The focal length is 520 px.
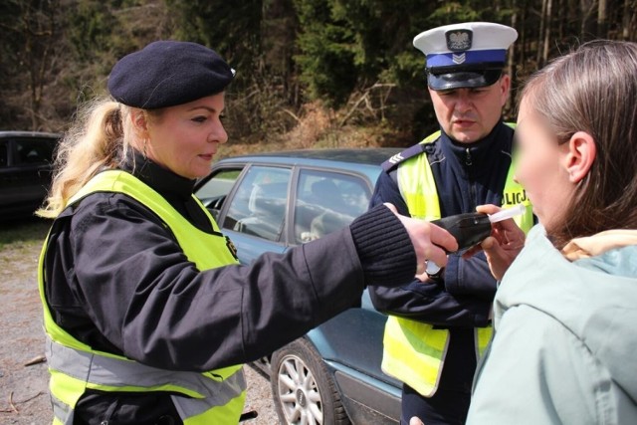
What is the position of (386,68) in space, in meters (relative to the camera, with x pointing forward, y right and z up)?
(12.21, 1.60, 3.38)

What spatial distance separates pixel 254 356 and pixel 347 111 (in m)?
15.0

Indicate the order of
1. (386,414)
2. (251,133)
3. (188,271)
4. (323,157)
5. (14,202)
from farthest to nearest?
(251,133), (14,202), (323,157), (386,414), (188,271)

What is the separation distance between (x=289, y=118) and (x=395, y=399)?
16.9m

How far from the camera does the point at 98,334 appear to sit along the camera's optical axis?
1.31m

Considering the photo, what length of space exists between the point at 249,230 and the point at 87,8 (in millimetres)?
22612

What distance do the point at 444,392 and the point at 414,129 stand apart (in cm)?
1287

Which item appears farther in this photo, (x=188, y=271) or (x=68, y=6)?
(x=68, y=6)

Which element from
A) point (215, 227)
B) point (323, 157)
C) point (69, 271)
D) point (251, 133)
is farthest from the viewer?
point (251, 133)

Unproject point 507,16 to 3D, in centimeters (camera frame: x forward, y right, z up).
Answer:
(1066, 386, 401)

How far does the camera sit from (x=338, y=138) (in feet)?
50.8

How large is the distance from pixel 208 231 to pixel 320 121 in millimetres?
15698

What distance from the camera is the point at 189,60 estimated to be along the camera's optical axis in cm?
131

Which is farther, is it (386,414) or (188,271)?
(386,414)

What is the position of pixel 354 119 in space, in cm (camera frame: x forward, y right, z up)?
(1565, 109, 278)

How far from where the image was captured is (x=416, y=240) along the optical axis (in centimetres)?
109

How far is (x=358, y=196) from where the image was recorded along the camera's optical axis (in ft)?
9.98

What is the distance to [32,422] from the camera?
345 centimetres

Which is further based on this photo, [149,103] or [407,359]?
[407,359]

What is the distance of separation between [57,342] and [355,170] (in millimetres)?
2022

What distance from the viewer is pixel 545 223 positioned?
1058mm

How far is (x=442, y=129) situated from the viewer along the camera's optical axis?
203 centimetres

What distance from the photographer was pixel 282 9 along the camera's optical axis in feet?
61.1
